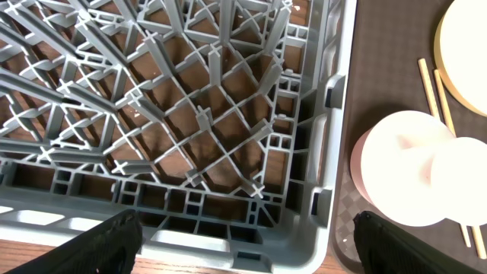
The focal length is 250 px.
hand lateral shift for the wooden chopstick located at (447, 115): right by 26 cm
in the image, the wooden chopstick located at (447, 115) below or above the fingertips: above
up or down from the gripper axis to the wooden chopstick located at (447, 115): down
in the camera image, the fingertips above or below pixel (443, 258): above
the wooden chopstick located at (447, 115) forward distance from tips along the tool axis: 22 cm
